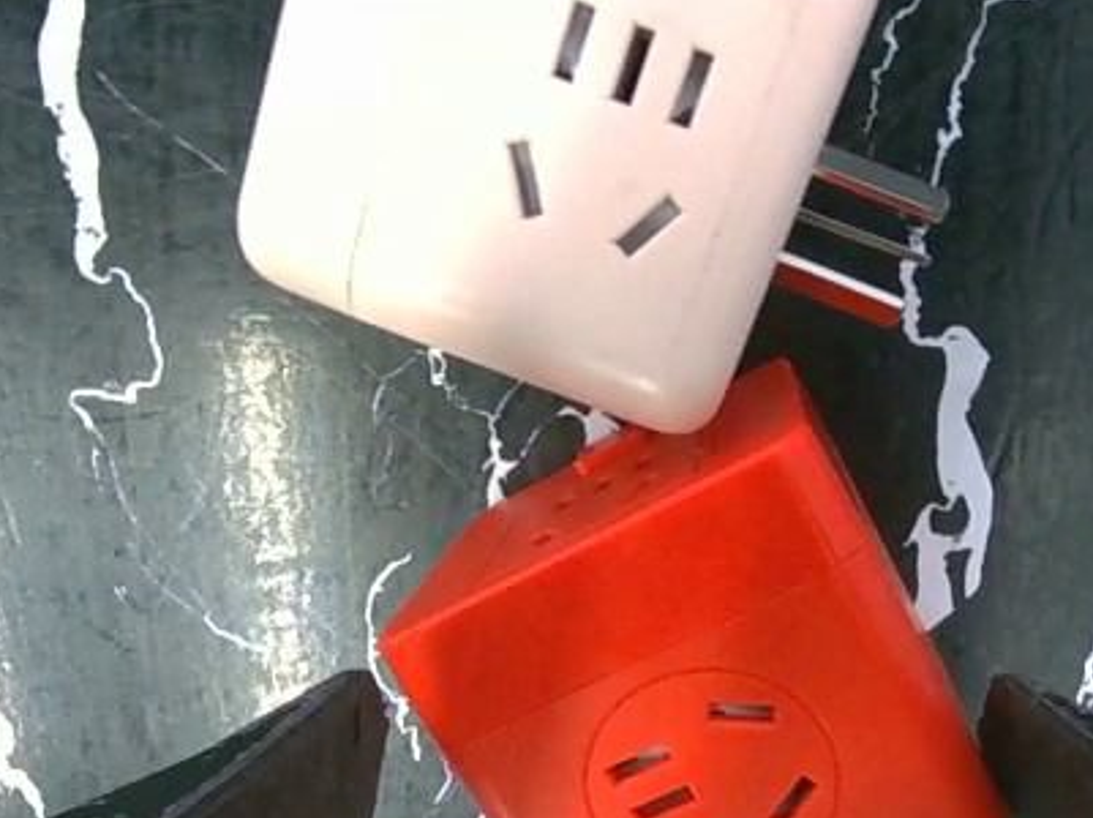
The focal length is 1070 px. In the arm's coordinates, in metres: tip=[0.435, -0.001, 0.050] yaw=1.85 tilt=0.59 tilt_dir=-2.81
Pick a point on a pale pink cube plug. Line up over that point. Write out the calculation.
Pale pink cube plug: pixel (560, 134)
Where the gripper would land: (679, 693)
Error right in the image: about -0.011 m
Error up in the image: about 0.071 m
Image right, in the arm's axes = (cos(yaw), sin(yaw)) = (cos(1.85), sin(1.85)) = (-0.276, 0.961)
Image up, in the arm's axes = (-sin(yaw), cos(yaw)) = (-0.961, -0.276)
Move = error right * image right + error up * image up = -0.011 * (-0.276, 0.961) + 0.071 * (-0.961, -0.276) = (-0.065, -0.030) m
New position = tip + move = (0.435, -0.001) + (-0.065, -0.030) = (0.370, -0.031) m
Length of the move = sqrt((-0.065)^2 + (-0.030)^2) = 0.072 m
Lined up before moving (within 0.02 m)? 0.072 >= 0.02, so no
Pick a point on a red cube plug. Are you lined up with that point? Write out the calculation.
Red cube plug: pixel (696, 707)
Where the gripper would land: (679, 693)
Error right in the image: about 0.003 m
Error up in the image: about 0.008 m
Image right, in the arm's axes = (cos(yaw), sin(yaw)) = (cos(1.85), sin(1.85)) = (-0.276, 0.961)
Image up, in the arm's axes = (-sin(yaw), cos(yaw)) = (-0.961, -0.276)
Move = error right * image right + error up * image up = 0.003 * (-0.276, 0.961) + 0.008 * (-0.961, -0.276) = (-0.009, 0.001) m
New position = tip + move = (0.435, -0.001) + (-0.009, 0.001) = (0.426, 0.000) m
Length of the move = sqrt((-0.009)^2 + 0.001^2) = 0.009 m
Lined up (within 0.02 m)? 0.009 < 0.02, so yes
